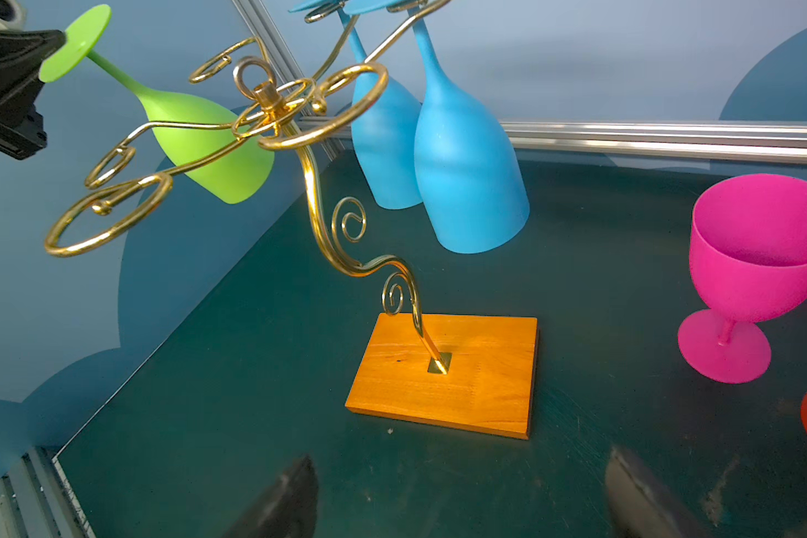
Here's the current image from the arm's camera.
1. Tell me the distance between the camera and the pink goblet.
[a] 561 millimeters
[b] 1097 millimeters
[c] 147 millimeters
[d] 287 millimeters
d
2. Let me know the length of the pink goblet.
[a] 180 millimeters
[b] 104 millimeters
a
